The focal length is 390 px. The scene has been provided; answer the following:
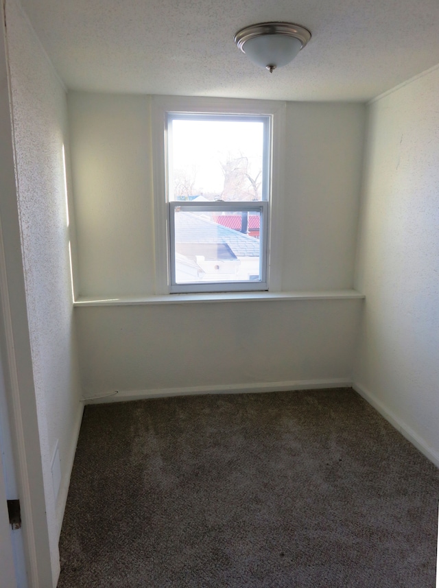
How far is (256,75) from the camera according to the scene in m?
2.28

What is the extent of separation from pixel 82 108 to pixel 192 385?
217 centimetres

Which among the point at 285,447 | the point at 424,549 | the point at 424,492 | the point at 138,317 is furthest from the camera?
the point at 138,317

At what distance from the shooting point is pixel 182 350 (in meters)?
2.98

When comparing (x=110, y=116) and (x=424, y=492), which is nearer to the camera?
(x=424, y=492)

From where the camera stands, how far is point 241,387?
3.10 m

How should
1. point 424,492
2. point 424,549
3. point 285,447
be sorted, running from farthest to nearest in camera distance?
point 285,447 > point 424,492 > point 424,549

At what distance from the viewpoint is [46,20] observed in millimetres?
1610

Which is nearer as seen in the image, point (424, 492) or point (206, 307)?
point (424, 492)

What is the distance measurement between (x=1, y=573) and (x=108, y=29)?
2.14m

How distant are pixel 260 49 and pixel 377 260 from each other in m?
1.69

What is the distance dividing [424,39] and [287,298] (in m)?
1.74

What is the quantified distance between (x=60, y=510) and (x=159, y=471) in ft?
1.79

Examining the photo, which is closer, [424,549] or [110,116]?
[424,549]

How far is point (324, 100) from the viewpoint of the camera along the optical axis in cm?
283

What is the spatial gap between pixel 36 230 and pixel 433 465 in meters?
2.45

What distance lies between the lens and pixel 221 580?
1544 mm

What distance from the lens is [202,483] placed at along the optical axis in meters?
2.08

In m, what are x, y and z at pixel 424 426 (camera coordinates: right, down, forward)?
(1.25, 0.81, 2.36)

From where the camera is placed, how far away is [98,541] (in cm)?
171

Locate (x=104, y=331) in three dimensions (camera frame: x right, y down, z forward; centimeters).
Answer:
(-85, 27, 284)

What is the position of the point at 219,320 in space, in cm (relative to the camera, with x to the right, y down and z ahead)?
(0, 21, 297)

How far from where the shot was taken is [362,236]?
10.0ft
